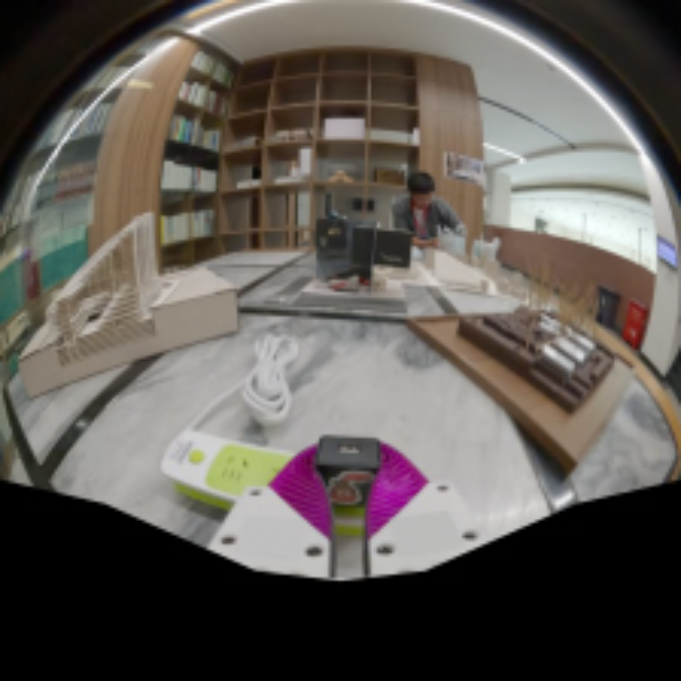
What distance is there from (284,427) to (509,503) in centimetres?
25.2

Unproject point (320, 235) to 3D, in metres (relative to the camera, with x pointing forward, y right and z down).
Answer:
(0.804, -0.065, -0.333)

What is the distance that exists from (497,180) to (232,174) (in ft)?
21.45

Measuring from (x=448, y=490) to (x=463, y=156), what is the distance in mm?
3078

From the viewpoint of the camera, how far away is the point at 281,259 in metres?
1.32

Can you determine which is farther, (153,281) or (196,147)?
(196,147)

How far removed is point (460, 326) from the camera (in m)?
0.49

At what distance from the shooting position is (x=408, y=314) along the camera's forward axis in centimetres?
60.1

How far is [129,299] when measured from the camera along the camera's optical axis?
0.34 meters

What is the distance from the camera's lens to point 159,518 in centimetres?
14.4

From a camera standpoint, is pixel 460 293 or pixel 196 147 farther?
pixel 196 147

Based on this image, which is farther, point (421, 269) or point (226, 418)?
point (421, 269)

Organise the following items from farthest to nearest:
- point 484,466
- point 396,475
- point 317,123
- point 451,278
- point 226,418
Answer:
1. point 317,123
2. point 451,278
3. point 226,418
4. point 484,466
5. point 396,475

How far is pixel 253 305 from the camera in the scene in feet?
2.08

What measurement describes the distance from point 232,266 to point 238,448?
1.16 m

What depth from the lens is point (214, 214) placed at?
8.023ft

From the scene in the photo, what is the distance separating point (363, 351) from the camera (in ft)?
1.47

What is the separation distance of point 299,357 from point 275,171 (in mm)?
3279

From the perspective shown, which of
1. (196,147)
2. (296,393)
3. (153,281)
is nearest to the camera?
(296,393)

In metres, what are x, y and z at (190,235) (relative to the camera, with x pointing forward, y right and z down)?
(2.096, -1.441, -0.996)

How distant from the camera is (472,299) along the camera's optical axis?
0.79 meters

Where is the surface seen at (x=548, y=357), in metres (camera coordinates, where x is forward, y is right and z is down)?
(0.356, 0.363, 0.030)

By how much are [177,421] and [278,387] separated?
136mm
